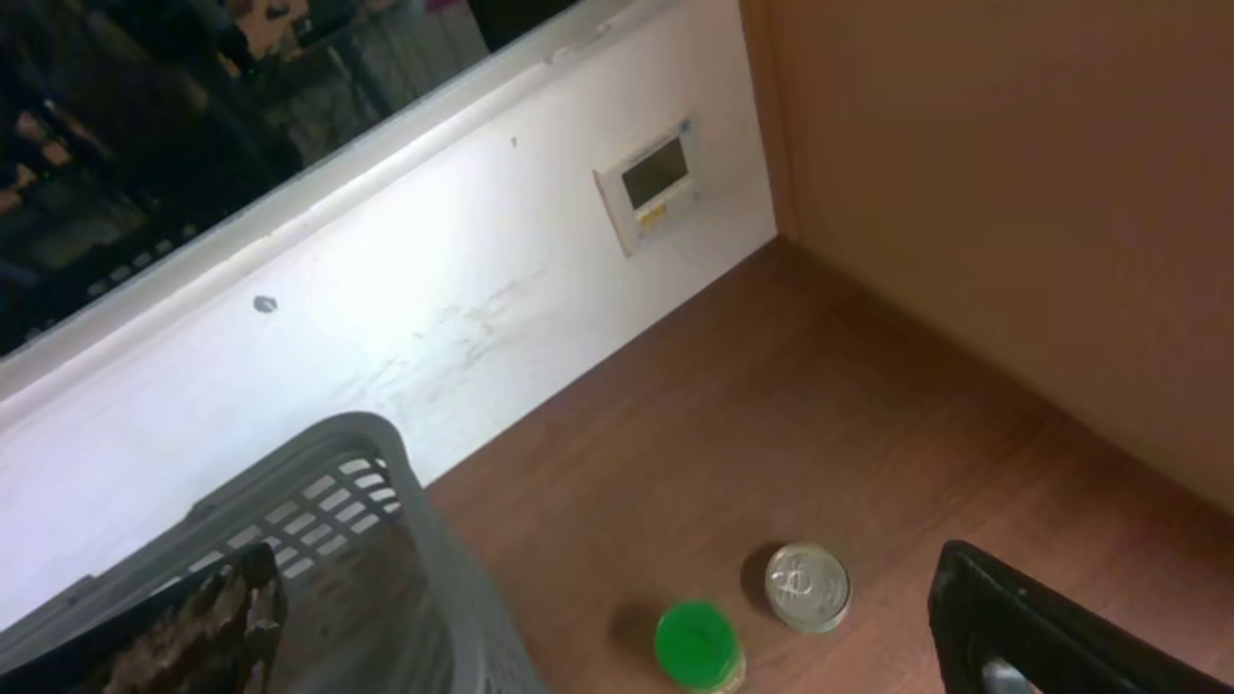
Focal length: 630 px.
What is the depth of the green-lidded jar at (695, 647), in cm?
51.6
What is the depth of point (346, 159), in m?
0.559
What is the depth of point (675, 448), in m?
0.730
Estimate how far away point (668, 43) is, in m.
0.629
